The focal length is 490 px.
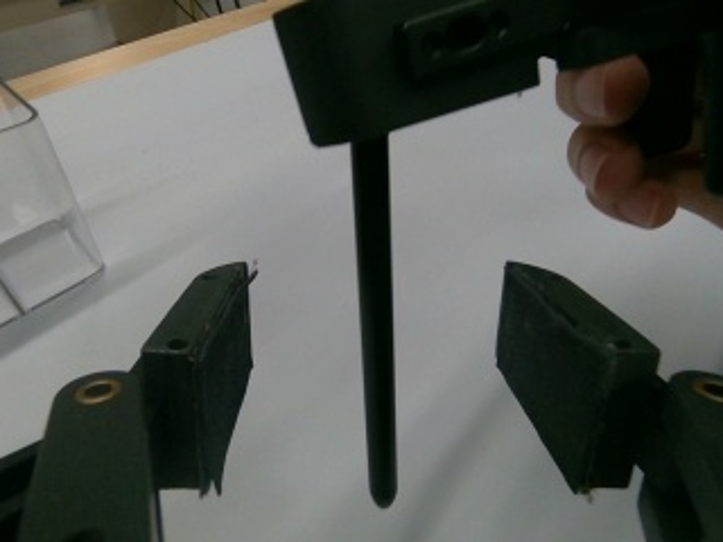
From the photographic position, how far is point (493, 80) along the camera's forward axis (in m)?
0.080

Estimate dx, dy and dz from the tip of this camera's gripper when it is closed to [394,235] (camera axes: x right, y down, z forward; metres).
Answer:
(0.016, -0.027, 0.157)

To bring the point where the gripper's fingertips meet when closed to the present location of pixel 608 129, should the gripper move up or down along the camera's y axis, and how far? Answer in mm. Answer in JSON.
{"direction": "up", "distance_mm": 45}

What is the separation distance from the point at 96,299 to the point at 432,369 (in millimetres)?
161

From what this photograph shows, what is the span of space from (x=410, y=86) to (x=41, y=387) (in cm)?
19.8

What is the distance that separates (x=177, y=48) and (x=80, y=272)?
33.2 cm

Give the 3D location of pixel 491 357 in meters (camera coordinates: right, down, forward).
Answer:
(0.056, 0.038, 0.219)

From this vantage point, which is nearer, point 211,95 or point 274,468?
point 274,468

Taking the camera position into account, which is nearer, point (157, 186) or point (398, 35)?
point (398, 35)

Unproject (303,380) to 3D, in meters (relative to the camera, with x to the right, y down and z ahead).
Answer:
(-0.024, 0.046, 0.205)

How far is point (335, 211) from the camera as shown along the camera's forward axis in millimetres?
282

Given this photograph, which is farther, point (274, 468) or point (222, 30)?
point (222, 30)

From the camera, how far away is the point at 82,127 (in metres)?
0.329

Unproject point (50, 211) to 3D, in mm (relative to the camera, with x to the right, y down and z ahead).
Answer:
(-134, -26, 201)

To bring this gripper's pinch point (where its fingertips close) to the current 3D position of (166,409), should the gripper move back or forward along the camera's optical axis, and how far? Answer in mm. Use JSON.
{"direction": "back", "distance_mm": 41}

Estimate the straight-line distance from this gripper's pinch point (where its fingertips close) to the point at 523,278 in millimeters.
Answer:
35

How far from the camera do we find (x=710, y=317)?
0.241 metres

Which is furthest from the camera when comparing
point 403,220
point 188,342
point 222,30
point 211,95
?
point 222,30

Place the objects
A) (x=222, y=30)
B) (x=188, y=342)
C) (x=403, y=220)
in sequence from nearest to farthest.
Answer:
(x=188, y=342)
(x=403, y=220)
(x=222, y=30)

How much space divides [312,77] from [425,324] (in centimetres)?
16.7

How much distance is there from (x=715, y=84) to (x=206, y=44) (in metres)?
0.434

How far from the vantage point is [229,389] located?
0.089m

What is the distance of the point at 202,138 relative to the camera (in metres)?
0.326

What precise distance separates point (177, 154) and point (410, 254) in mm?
168

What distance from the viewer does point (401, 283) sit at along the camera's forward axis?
0.246m

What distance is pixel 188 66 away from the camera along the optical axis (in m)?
0.401

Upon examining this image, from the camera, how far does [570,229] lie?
0.282m
